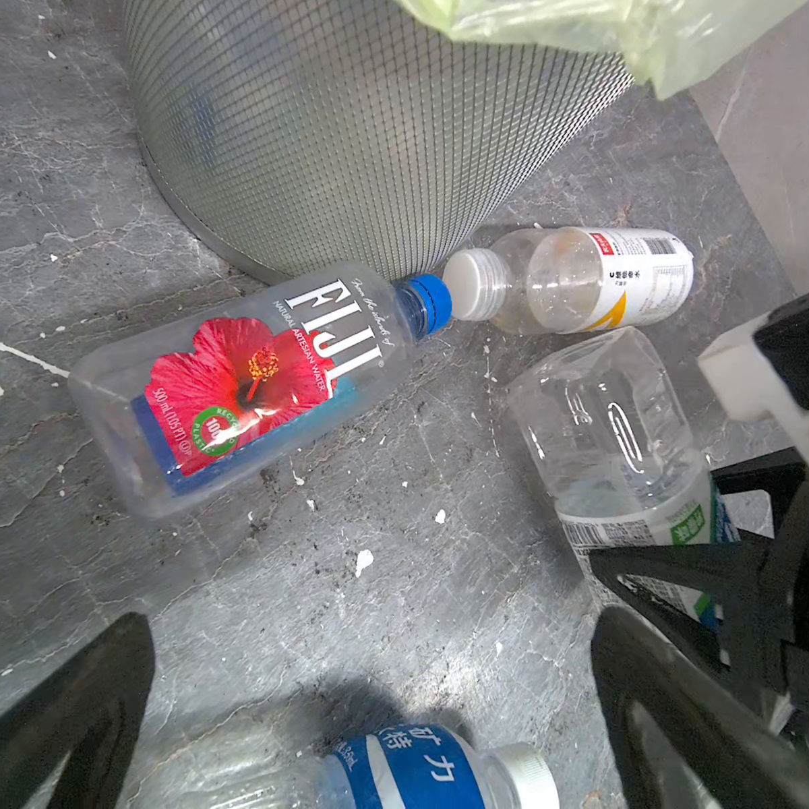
Query: My fingers need to get to the blue label seen at x=404, y=765. Left or right, up or down, forward or back, by how much each (centimeters)? Answer in a sentence.
Result: Travel 1.1 cm to the right, 10.4 cm down and 2.8 cm forward.
Query: My fingers need to get to the white cap seen at x=476, y=276. Left or right, up or down, forward or back, by how much each (centimeters)? Answer in a sentence.
Result: Travel 5.9 cm to the right, 2.4 cm up and 19.8 cm forward.
